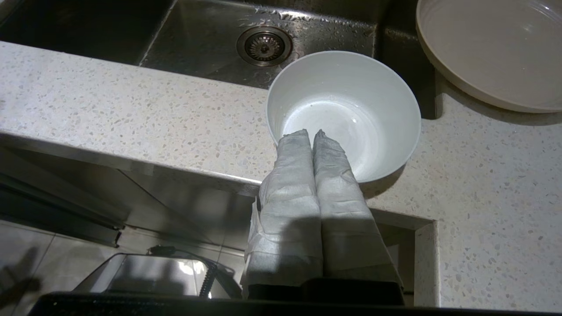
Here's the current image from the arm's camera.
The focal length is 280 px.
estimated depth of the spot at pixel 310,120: 27.3 centimetres
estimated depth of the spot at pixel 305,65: 25.0 centimetres
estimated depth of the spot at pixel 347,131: 27.0 centimetres
